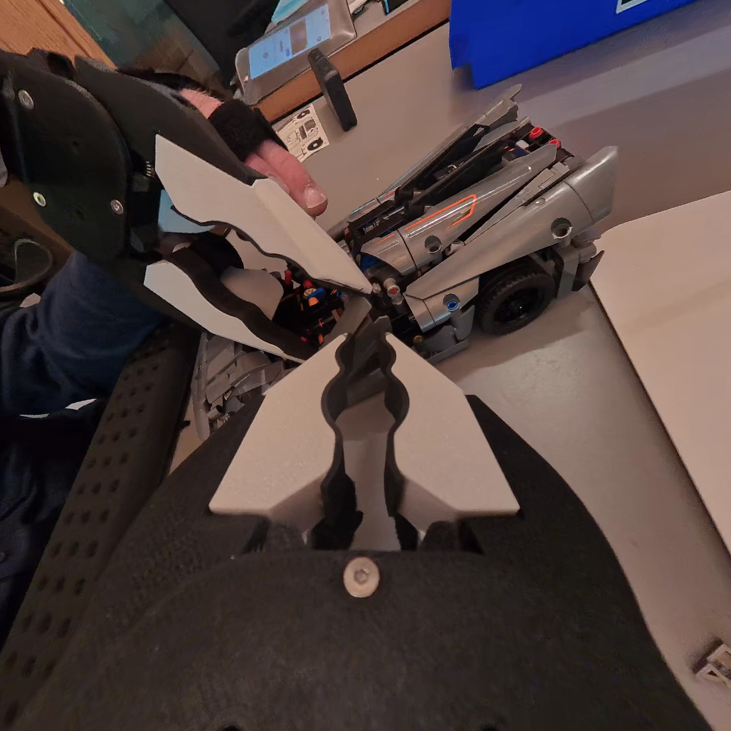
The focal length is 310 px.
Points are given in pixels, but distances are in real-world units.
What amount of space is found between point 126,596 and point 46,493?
0.379 m

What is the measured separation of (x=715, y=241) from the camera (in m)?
0.162

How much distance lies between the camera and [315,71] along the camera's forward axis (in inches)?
15.96

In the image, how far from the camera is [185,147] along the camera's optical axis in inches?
4.68

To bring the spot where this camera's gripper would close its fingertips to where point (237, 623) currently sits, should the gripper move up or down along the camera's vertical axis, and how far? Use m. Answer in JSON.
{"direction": "down", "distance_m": 0.052}

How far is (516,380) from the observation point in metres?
0.175

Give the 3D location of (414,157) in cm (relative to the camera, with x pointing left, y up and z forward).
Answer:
(-5.0, 21.3, 31.4)

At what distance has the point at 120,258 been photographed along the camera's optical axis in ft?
0.510

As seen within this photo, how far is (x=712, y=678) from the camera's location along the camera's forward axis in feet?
0.334

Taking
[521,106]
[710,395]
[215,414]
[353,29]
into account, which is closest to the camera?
[710,395]

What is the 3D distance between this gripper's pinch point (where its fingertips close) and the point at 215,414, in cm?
12.3

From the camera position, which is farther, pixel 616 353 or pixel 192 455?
pixel 616 353

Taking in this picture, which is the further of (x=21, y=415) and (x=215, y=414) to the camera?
(x=21, y=415)

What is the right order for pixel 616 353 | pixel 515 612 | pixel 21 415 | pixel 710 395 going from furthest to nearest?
pixel 21 415, pixel 616 353, pixel 710 395, pixel 515 612

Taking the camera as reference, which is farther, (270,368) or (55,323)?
(55,323)

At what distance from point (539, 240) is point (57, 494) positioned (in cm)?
45.6

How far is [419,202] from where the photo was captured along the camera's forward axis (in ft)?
0.535

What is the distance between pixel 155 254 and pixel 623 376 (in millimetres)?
251

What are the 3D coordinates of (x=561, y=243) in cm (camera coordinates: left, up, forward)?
(-9.5, 5.9, 14.9)

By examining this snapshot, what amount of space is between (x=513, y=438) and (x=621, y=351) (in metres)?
0.126

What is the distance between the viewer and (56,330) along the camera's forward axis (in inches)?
11.30

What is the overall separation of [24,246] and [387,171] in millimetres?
518

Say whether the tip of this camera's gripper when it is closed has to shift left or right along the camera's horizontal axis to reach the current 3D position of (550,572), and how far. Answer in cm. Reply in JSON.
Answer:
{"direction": "right", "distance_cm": 3.2}

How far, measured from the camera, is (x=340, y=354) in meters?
0.116

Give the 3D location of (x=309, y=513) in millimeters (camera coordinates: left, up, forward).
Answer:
(13, -34, 69)

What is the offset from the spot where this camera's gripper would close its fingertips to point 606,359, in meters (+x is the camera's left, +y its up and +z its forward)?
(-0.126, -0.012, 0.008)
